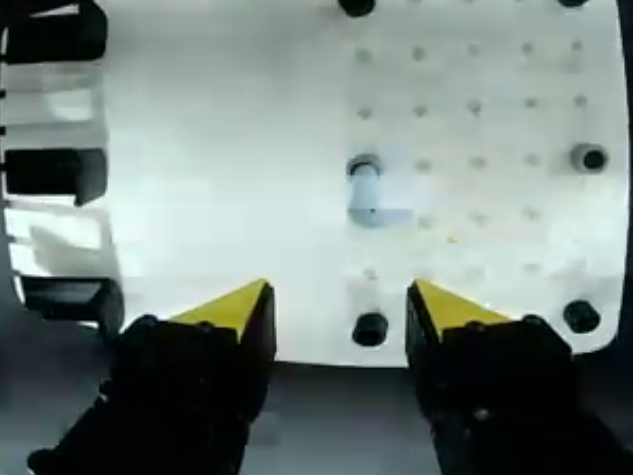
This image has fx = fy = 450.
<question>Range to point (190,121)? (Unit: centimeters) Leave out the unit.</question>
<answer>16.8</answer>
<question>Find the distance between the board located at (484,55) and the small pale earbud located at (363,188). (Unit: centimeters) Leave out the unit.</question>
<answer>6.4</answer>
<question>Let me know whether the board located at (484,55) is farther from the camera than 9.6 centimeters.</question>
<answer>yes</answer>
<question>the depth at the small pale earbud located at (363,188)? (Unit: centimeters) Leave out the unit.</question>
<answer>15.9</answer>
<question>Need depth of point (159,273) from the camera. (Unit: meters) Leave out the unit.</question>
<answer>0.189</answer>
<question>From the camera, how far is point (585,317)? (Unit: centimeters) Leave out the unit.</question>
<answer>14.2</answer>
